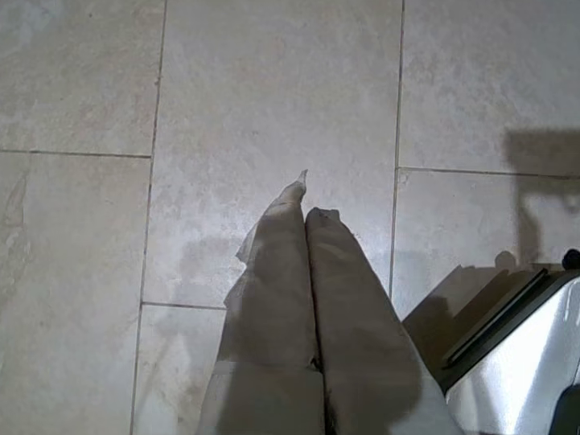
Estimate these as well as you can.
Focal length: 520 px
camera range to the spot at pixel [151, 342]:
69.4 centimetres
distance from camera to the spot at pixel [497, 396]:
43.6 centimetres
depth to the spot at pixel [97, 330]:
69.7 centimetres
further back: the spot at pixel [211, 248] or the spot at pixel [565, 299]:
The spot at pixel [211, 248]
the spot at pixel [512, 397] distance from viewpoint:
43.6 centimetres
